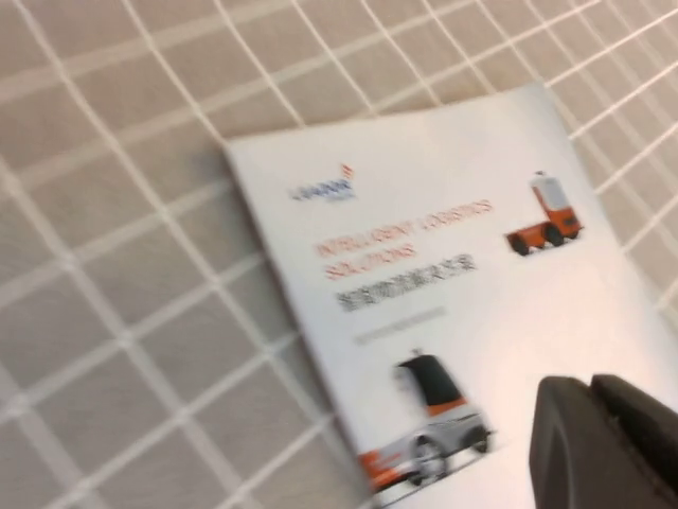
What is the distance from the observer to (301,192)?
36.4cm

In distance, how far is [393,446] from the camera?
320mm

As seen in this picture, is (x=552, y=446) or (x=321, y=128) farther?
(x=321, y=128)

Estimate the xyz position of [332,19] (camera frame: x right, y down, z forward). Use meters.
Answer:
(-0.002, -0.164, 0.433)

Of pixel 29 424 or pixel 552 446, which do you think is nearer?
pixel 552 446

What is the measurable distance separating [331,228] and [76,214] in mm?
133

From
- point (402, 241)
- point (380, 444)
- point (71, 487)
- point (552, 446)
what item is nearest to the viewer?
point (552, 446)

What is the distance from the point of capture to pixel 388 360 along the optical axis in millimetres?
339

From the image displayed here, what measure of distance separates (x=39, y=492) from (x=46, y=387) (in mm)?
46

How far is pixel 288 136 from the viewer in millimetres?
380

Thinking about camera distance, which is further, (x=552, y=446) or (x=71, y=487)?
(x=71, y=487)

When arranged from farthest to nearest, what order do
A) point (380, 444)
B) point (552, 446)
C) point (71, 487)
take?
point (380, 444) → point (71, 487) → point (552, 446)

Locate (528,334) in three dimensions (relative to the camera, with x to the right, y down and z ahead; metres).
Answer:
(0.114, 0.042, 0.379)

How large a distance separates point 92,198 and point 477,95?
0.28m

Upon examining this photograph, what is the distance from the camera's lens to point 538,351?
37.6 cm

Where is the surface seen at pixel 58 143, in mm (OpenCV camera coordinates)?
(-143, -62, 335)

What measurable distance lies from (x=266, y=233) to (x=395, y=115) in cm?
13.4

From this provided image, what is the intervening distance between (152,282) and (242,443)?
9.2cm

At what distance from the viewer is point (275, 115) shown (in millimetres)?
384

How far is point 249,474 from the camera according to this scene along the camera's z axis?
0.30 m

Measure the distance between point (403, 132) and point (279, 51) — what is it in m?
0.09

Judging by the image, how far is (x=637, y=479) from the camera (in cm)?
7.8

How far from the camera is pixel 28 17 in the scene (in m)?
0.35
